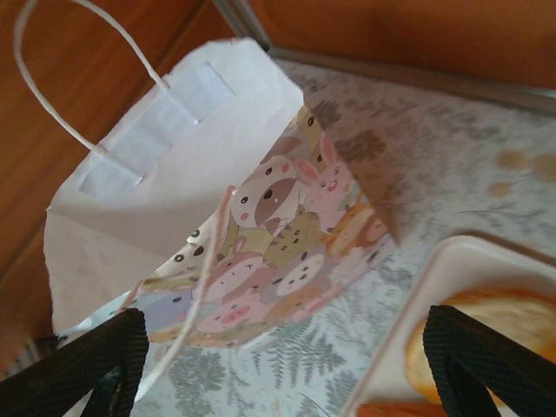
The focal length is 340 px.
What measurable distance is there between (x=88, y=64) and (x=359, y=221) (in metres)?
0.48

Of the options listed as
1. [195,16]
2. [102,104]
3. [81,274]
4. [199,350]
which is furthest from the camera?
[195,16]

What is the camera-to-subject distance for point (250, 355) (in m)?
0.43

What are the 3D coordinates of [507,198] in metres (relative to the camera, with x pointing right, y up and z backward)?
(0.248, 0.014, -0.363)

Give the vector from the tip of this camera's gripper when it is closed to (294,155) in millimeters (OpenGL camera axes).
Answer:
(7, 64, -96)

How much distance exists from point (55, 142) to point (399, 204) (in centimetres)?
52.1

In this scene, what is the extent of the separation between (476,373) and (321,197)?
0.17 metres

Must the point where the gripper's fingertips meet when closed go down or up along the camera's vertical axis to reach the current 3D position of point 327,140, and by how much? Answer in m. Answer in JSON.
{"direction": "up", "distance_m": 0.075}

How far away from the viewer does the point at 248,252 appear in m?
0.22

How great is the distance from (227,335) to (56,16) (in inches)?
19.21

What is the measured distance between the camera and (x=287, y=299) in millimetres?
318

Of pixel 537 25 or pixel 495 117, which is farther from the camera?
pixel 495 117

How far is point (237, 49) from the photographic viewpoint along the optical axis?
9.39 inches

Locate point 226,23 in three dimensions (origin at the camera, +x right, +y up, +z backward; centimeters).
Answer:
(-10.1, 35.8, -64.0)

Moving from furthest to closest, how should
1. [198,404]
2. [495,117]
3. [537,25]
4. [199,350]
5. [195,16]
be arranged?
[195,16] > [199,350] > [198,404] > [495,117] > [537,25]

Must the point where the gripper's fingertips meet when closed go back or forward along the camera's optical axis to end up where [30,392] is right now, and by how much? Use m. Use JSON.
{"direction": "back", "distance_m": 0.038}

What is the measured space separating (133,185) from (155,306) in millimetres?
142

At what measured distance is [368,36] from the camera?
19.97 inches

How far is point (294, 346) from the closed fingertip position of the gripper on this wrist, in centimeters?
33.8

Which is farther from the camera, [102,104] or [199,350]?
[102,104]

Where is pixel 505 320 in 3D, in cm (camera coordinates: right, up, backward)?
(18.5, -8.9, -27.4)

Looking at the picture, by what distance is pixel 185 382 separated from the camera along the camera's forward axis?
1.496 ft

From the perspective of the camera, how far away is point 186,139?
0.30 meters

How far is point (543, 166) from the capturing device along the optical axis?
1.179 feet

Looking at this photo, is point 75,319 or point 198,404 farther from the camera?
point 198,404

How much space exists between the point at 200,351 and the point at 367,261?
0.867ft

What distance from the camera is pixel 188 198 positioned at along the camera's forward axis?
320 mm
